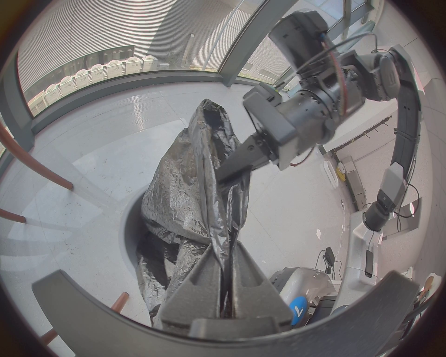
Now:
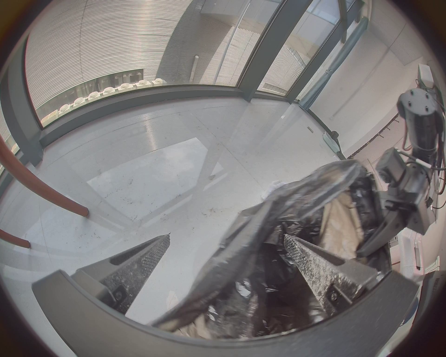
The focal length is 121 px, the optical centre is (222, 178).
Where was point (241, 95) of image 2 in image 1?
[221, 81]
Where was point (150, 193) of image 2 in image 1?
[120, 170]
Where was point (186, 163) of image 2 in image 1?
[151, 146]
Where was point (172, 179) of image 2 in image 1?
[138, 158]
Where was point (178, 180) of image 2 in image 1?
[143, 159]
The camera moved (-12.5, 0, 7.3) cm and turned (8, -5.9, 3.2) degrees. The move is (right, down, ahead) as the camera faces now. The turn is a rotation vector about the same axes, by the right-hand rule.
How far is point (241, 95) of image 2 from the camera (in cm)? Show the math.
Same point in image 1: (221, 81)
Lens distortion: too large to triangulate
Depth by eye ≈ 97.6 cm
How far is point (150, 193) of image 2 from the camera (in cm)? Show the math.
Same point in image 1: (120, 170)
Lens distortion: too large to triangulate
Depth by eye ≈ 33.9 cm
